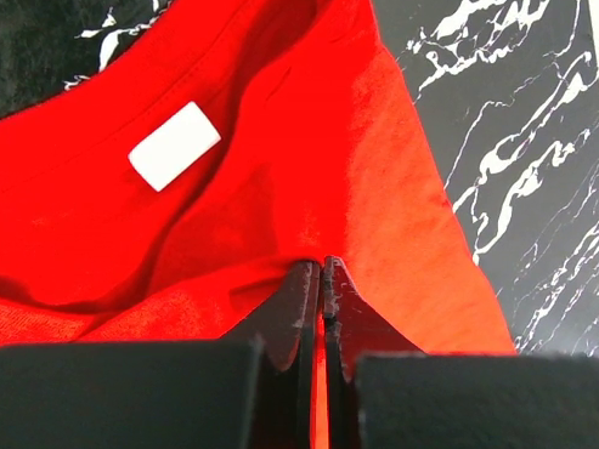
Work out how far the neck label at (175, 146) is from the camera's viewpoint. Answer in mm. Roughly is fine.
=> The neck label at (175, 146) lies at roughly 147 mm from the camera.
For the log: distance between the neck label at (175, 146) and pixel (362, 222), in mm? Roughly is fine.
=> Going straight from the neck label at (175, 146) to pixel (362, 222) covers 86 mm.
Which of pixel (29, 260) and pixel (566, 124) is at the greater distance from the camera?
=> As for pixel (29, 260) and pixel (566, 124), the farther away is pixel (566, 124).
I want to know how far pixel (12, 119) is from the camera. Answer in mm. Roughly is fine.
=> The camera sees pixel (12, 119) at a depth of 127 mm.
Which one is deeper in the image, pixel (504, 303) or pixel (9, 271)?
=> Comparing pixel (504, 303) and pixel (9, 271), the more distant object is pixel (504, 303).
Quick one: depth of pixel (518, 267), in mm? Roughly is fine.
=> From the look of it, pixel (518, 267) is 318 mm from the camera.
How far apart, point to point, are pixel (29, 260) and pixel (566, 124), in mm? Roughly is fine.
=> The actual distance between pixel (29, 260) and pixel (566, 124) is close to 290 mm.
